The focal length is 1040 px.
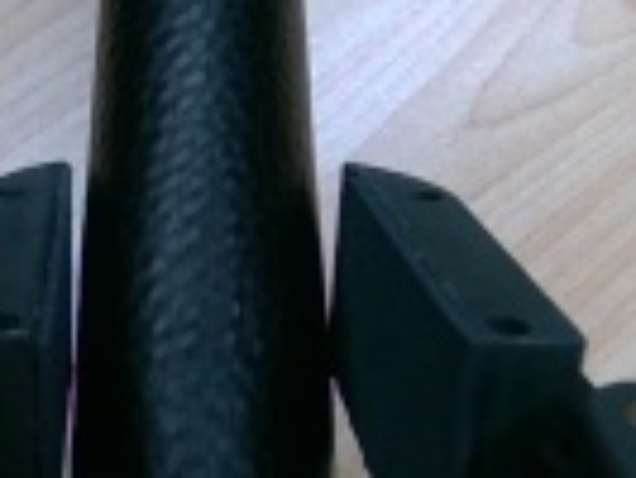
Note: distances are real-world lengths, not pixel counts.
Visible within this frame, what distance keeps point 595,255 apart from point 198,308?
122mm

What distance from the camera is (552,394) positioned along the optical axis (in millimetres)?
81

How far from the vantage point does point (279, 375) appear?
0.310ft

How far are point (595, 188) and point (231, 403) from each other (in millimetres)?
132

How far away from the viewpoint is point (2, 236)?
8.9 centimetres

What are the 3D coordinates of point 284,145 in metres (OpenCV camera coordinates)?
(-0.004, -0.010, 0.111)

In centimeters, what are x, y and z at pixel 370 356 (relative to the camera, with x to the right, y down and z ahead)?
(0.4, 1.0, 9.7)

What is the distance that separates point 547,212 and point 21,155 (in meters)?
0.100

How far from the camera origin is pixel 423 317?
86 millimetres

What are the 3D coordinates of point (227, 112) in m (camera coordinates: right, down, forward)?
(-0.010, -0.013, 0.108)

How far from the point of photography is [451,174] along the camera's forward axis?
0.673ft

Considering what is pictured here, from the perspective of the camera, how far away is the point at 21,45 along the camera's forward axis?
0.681 feet

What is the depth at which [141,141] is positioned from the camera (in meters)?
0.106

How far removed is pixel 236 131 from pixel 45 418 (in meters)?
0.040

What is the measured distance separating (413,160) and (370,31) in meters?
0.031

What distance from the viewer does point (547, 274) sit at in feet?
0.650

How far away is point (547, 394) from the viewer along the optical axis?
0.081m
